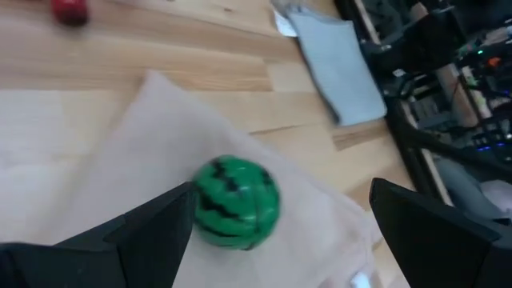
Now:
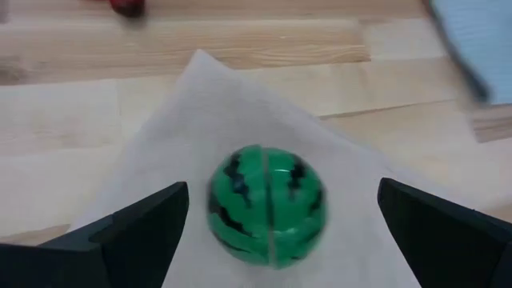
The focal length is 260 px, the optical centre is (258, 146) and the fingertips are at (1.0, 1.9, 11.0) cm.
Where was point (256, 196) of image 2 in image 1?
[246, 193]
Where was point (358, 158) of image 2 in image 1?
[278, 165]
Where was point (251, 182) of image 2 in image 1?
[241, 183]
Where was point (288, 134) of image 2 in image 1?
[230, 146]
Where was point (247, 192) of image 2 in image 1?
[239, 190]
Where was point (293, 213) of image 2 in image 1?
[270, 203]
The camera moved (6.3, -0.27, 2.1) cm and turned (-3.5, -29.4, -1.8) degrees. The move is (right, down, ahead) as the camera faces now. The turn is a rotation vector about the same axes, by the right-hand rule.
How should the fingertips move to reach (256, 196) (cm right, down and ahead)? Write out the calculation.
Same point in image 1: (246, 193)
Lens distortion: small
Corrected for the turn = (246, 193) rotated by (3.5, 29.4, 1.8) degrees = (387, 183)
Shift in x = 387 - 256 = 131 px
Pixels from centre = 387 - 258 = 129 px
Depth = (focal length * move right - pixels from centre * move ahead) / shift = (260 * 6.3 - 129 * 2.1) / 131 = (1638 - 270.9) / 131 = 1367.1 / 131 = 10.4 cm
Right of the camera = (x - centre x) * depth / focal length = (256 - 258) * 10.4 / 260 = -0.1 cm
Down from the camera = (y - centre y) * depth / focal length = (196 - 146) * 10.4 / 260 = 2.0 cm
From the fingertips = (right, down, depth) - fingertips = (-0.1, 2.0, 10.4) - (1.0, 1.9, 11.0) = (-1.1, 0.1, -0.6) cm
Between the fingers? yes
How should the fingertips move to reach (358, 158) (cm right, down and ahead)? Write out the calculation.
Same point in image 1: (278, 165)
Lens distortion: small
Corrected for the turn = (278, 165) rotated by (3.5, 29.4, 1.8) degrees = (431, 154)
Shift in x = 431 - 358 = 73 px
Pixels from centre = 431 - 258 = 173 px
Depth = (focal length * move right - pixels from centre * move ahead) / shift = (260 * 6.3 - 173 * 2.1) / 73 = (1638 - 363.3) / 73 = 1274.7 / 73 = 17.5 cm
Right of the camera = (x - centre x) * depth / focal length = (358 - 258) * 17.5 / 260 = 6.7 cm
Down from the camera = (y - centre y) * depth / focal length = (158 - 146) * 17.5 / 260 = 0.8 cm
From the fingertips = (right, down, depth) - fingertips = (6.7, 0.8, 17.5) - (1.0, 1.9, 11.0) = (5.7, -1.1, 6.5) cm
Between the fingers? no
